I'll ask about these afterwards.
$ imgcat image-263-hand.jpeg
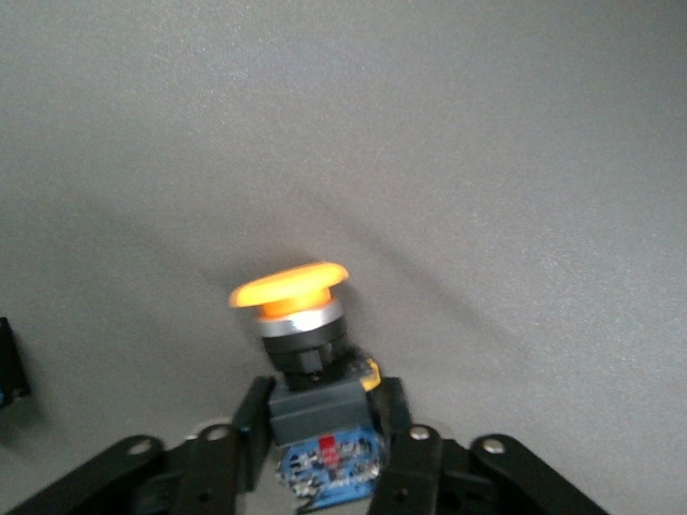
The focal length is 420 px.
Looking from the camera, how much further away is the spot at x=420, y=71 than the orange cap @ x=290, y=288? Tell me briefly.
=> About 3 centimeters further away.
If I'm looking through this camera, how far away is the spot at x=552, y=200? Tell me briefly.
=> Looks like 17 centimeters.
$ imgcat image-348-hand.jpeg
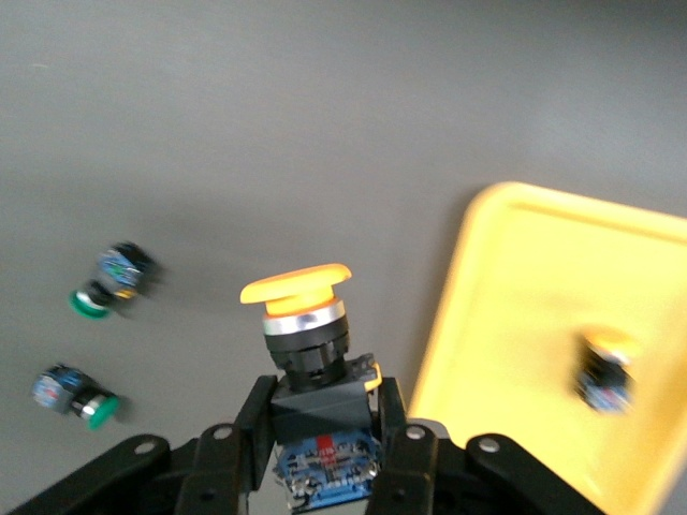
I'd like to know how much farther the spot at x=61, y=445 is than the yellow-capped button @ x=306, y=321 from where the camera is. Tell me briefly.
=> Approximately 36 centimeters.
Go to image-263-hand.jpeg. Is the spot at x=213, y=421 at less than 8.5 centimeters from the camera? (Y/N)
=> N
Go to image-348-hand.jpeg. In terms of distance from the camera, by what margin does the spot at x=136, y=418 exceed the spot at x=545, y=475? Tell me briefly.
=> 38 centimeters, approximately.
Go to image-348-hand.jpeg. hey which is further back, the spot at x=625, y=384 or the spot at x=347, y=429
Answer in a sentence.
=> My answer is the spot at x=625, y=384.
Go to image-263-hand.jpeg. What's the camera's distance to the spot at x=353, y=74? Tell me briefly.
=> 16 centimeters.
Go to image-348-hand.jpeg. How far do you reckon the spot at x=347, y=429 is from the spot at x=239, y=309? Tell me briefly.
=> Looks like 31 centimeters.
